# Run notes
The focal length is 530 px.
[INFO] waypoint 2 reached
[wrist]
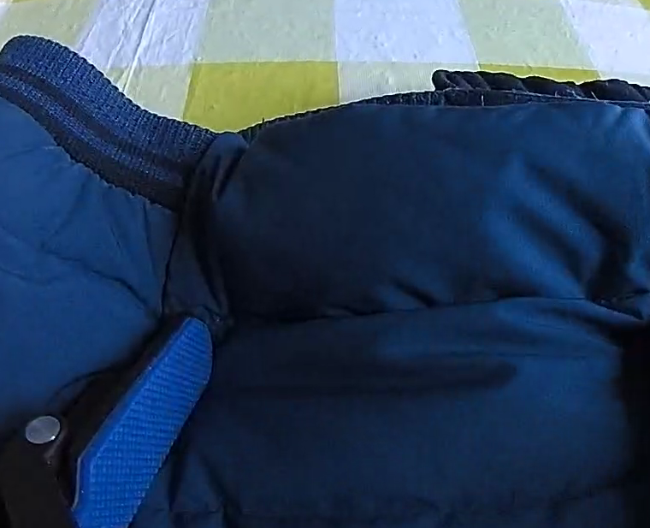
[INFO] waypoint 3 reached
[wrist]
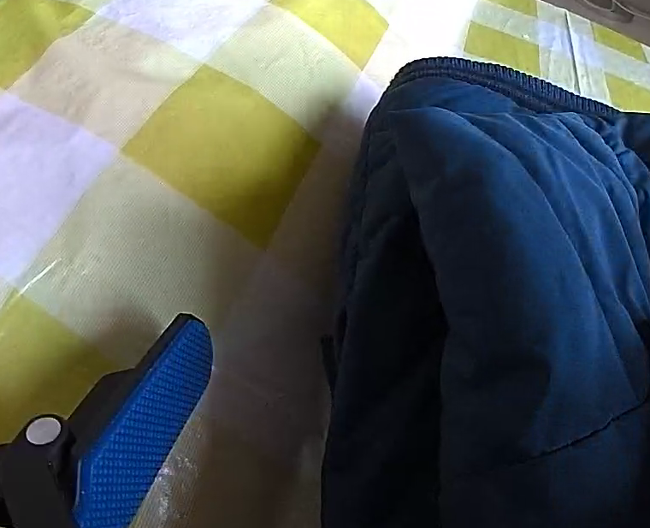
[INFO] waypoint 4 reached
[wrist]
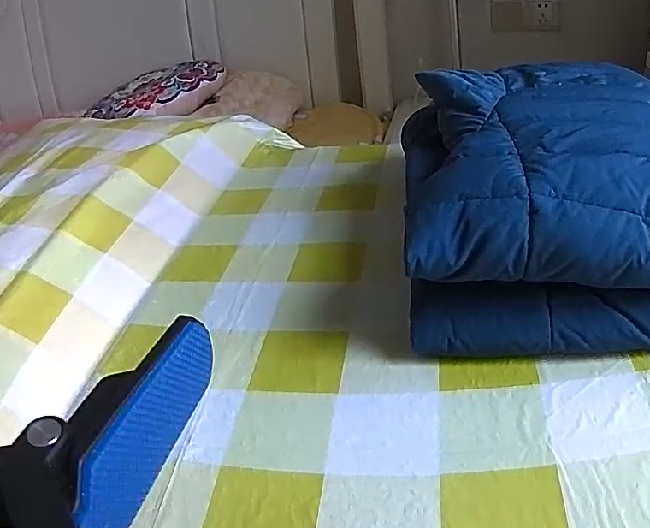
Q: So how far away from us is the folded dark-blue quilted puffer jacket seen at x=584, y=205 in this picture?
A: Approximately 22.4 cm.
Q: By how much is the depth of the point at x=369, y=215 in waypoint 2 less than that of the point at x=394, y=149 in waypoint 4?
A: 46.2 cm.
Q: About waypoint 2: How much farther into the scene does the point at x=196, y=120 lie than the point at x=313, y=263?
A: Approximately 5.7 cm.
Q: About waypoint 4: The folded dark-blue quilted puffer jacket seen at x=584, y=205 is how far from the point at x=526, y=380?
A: Approximately 9.6 cm.
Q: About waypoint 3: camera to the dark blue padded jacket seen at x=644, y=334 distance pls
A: Approximately 9.8 cm.
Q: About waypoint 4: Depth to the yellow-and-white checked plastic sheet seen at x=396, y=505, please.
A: Approximately 21.2 cm.
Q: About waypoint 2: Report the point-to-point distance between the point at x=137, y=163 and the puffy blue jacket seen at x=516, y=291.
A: Approximately 9.5 cm.
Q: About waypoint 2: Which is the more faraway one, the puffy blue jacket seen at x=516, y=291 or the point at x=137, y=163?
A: The point at x=137, y=163.
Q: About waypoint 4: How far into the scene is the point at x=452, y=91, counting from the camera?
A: Approximately 33.7 cm.
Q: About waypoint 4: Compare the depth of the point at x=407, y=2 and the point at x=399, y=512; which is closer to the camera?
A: The point at x=399, y=512.
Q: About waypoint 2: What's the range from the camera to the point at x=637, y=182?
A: Approximately 10.2 cm.
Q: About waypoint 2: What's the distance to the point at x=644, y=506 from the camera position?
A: Approximately 7.9 cm.
